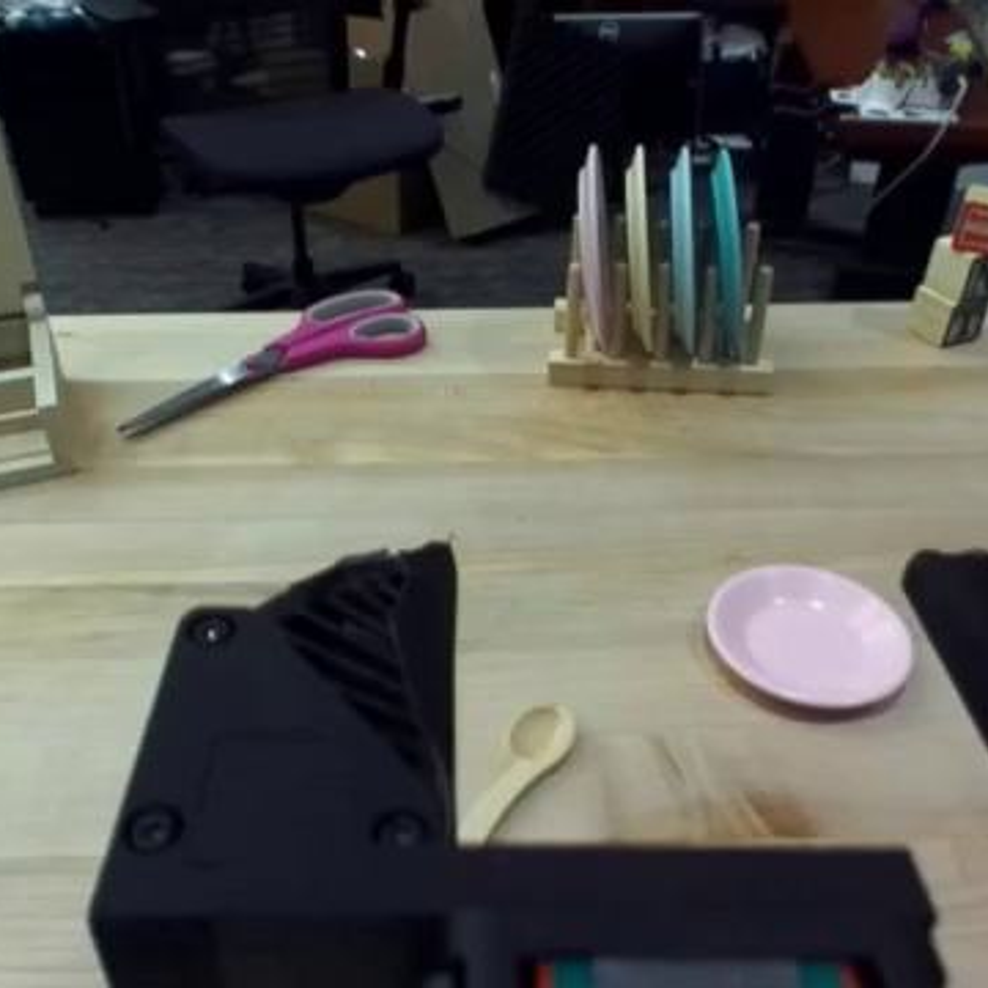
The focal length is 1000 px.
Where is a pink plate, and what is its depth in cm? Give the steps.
Location: (810, 635)
Edges: (716, 590), (900, 682)
Span in pixels = √((900 - 716)² + (682 - 590)²) = 206 px
Real span ≈ 7.8 cm
Distance from the camera = focal length × real span / span in pixels = 1000 × 7.8 / 206 = 37.9 cm
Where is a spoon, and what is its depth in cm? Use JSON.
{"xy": [542, 731], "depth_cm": 37.5}
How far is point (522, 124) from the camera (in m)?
2.813
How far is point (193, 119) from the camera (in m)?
2.054
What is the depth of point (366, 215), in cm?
300.4
